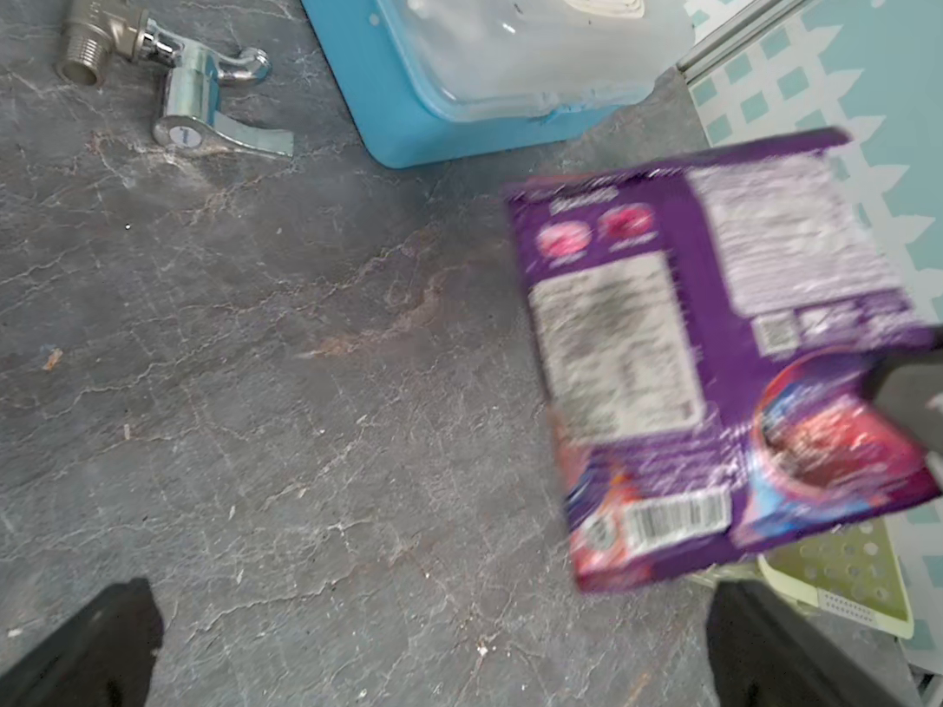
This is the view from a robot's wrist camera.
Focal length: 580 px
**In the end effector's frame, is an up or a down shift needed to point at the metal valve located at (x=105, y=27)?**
It's up in the gripper's frame.

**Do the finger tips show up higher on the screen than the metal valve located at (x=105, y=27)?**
No.

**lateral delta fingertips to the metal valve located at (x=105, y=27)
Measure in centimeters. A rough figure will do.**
Around 15 cm left.

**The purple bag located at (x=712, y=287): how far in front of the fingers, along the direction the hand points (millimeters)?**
Close to 122 mm.

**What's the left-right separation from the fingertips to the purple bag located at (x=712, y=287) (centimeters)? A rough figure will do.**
Close to 10 cm right.

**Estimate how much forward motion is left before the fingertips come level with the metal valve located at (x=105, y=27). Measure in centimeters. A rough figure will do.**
23 cm along the approach axis.

